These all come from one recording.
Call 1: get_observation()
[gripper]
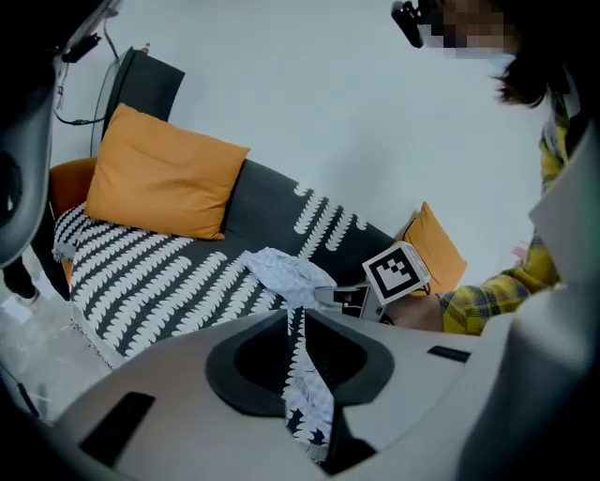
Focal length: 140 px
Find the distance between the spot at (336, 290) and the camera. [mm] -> 231 mm.
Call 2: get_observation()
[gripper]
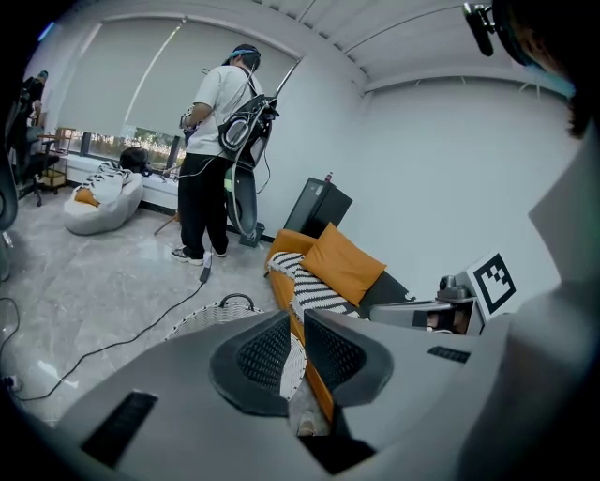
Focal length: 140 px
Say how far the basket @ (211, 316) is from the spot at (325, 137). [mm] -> 2001 mm.
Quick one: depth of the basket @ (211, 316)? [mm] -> 431 mm.
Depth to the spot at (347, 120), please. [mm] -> 1459 mm.
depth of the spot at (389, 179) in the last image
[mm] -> 1072 mm.
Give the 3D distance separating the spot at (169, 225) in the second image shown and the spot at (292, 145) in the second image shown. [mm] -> 1631 mm.
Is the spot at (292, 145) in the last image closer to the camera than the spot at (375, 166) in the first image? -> No.
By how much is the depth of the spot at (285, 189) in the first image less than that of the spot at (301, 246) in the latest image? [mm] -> 654 mm.
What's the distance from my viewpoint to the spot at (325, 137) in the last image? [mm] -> 1489 mm.
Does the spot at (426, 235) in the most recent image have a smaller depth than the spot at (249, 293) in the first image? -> No.
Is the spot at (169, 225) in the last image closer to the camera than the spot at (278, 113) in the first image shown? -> No.
